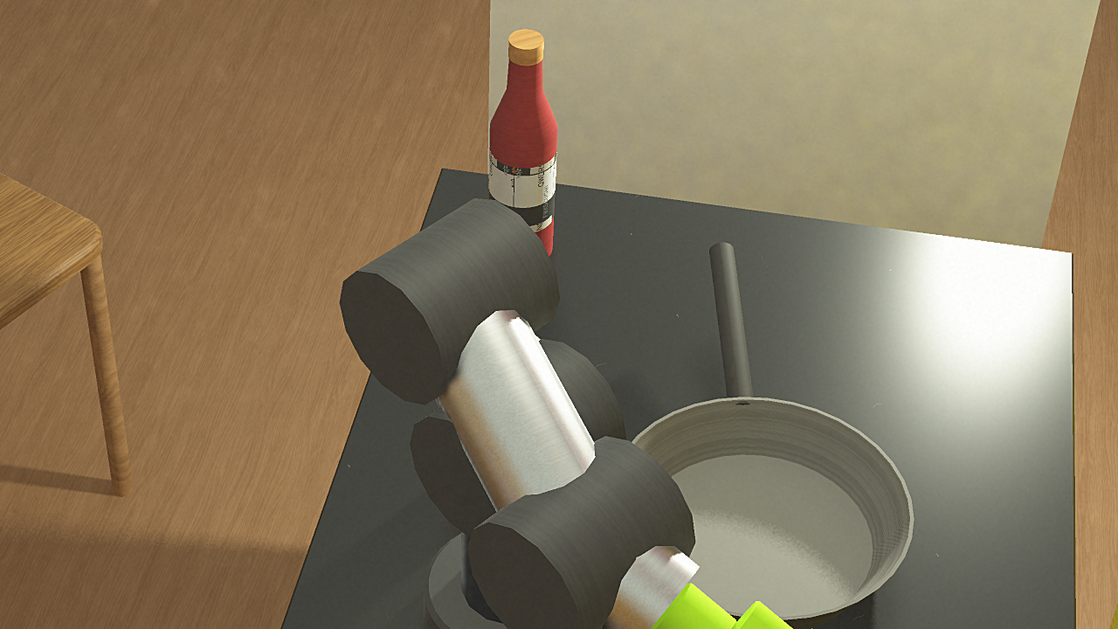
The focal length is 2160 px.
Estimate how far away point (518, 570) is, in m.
1.421
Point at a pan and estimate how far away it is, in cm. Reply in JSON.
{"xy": [779, 490], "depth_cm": 177.3}
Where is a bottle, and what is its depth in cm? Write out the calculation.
Location: (525, 140)
Opposite edges: (490, 140), (556, 143)
Size in the image = √((556 - 490)² + (143 - 140)²) = 66 px
Actual size ≈ 5.8 cm
Distance = focal length · actual size / size in the image = 2160 · 5.8 / 66 = 189.8 cm
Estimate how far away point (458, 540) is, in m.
1.678
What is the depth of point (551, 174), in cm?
192.3
